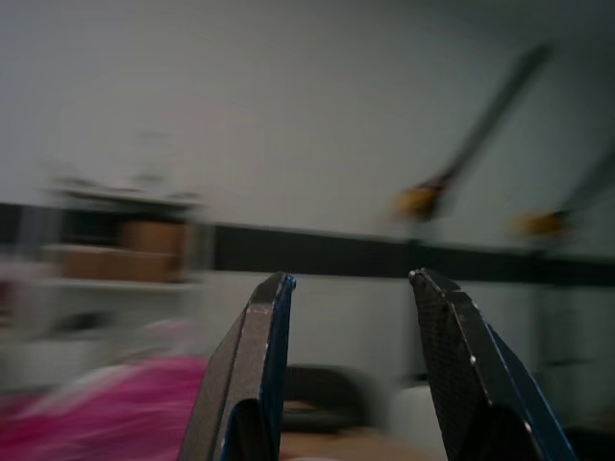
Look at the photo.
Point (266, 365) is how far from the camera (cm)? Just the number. 7.0
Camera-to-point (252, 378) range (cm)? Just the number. 6.7
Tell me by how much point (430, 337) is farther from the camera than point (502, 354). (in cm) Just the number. 2.1
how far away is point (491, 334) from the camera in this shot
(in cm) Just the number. 7.2
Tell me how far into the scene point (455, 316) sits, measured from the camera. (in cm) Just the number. 7.8
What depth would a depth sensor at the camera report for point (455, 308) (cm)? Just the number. 8.0
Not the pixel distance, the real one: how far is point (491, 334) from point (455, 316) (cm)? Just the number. 0.8
